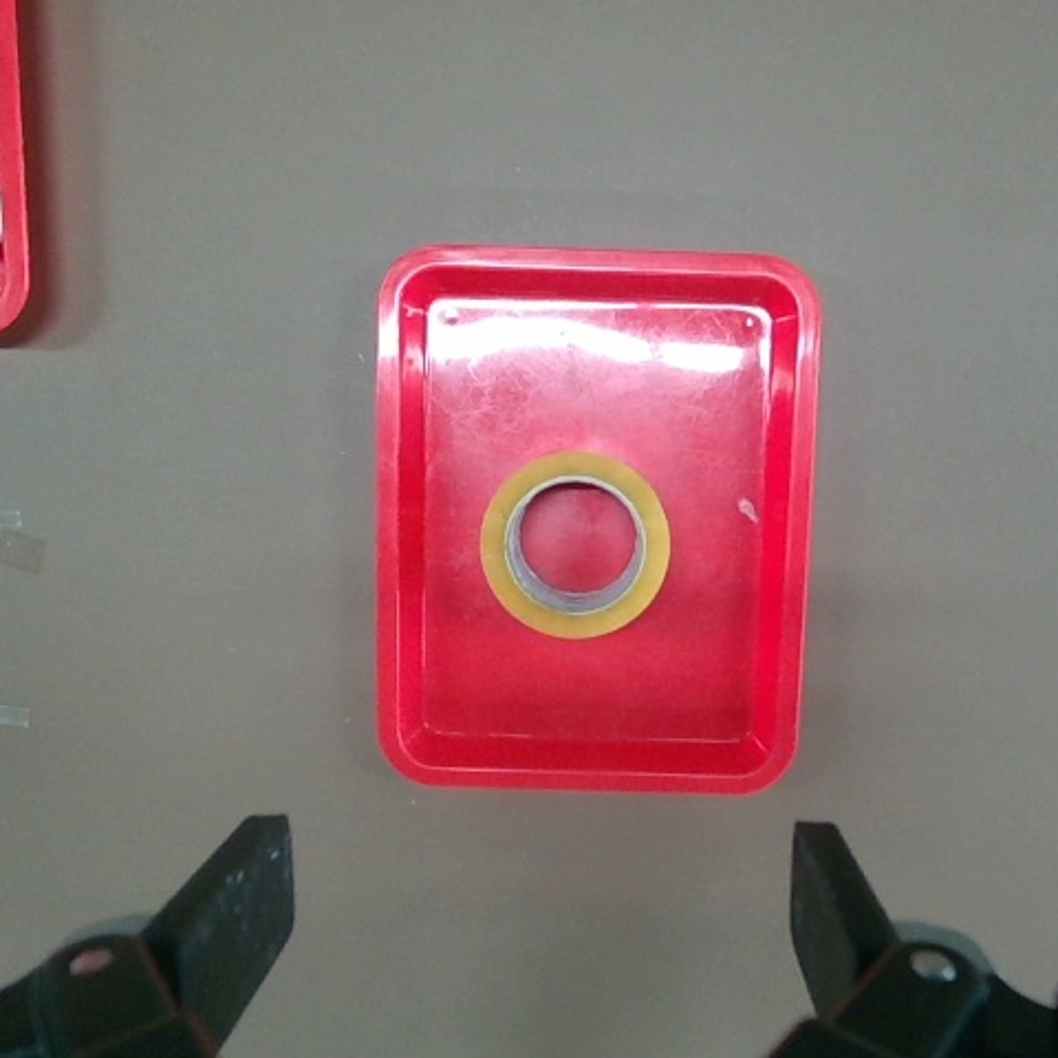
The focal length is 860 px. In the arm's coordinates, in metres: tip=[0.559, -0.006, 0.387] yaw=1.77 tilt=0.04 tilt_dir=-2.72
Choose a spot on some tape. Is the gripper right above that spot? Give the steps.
Tape: at (569, 616)
Going straight down, the gripper lands at: (590, 577)
Offset right in the image ≈ -0.011 m
Offset up in the image ≈ -0.016 m
Image right, in the arm's axes = (cos(yaw), sin(yaw)) = (cos(1.77), sin(1.77)) = (-0.198, 0.980)
Image up, in the arm's axes = (-sin(yaw), cos(yaw)) = (-0.980, -0.198)
Move = offset right × image right + offset up × image up = -0.011 × (-0.198, 0.980) + (-0.016) × (-0.980, -0.198) = (0.018, -0.008) m
New position = tip + move = (0.559, -0.006) + (0.018, -0.008) = (0.577, -0.014) m
Length of the move = √(0.018² + (-0.008)²) = 0.01970 m
Lined up (within 0.02 m)? 0.01970 < 0.02, so yes
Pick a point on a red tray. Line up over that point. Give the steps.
Red tray: at (624, 375)
Going straight down, the gripper lands at: (590, 577)
Offset right in the image ≈ 0.024 m
Offset up in the image ≈ 0.128 m
Image right, in the arm's axes = (cos(yaw), sin(yaw)) = (cos(1.77), sin(1.77)) = (-0.198, 0.980)
Image up, in the arm's axes = (-sin(yaw), cos(yaw)) = (-0.980, -0.198)
Move = offset right × image right + offset up × image up = 0.024 × (-0.198, 0.980) + 0.128 × (-0.980, -0.198) = (-0.130, -0.002) m
New position = tip + move = (0.559, -0.006) + (-0.130, -0.002) = (0.429, -0.008) m
Length of the move = √((-0.130)² + (-0.002)²) = 0.130 m
Lined up before the move (within 0.02 m)? 0.130 ≥ 0.02, so no
